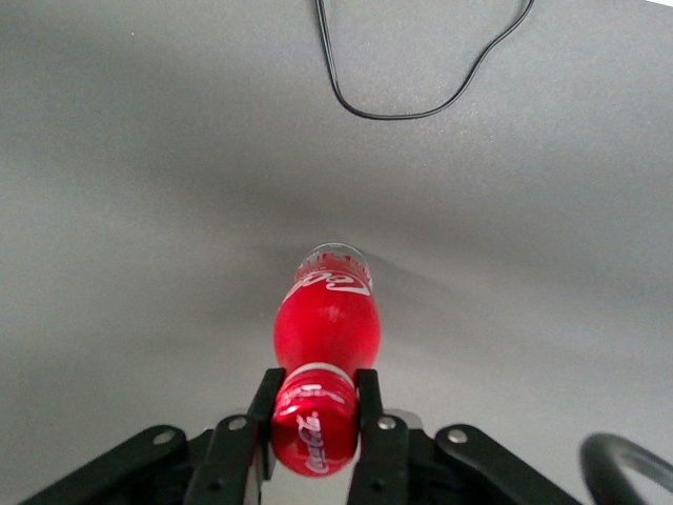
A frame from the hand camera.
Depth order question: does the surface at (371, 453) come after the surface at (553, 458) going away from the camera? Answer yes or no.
no
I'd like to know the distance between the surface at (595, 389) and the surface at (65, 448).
41.9 centimeters
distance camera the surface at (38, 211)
28.3 centimeters
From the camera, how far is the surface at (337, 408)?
11.6 centimeters
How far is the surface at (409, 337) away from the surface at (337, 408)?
19.5 centimeters
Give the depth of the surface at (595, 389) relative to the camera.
31.4 centimeters
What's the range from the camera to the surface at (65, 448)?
31.6 centimeters
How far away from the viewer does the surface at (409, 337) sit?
30.4 centimeters
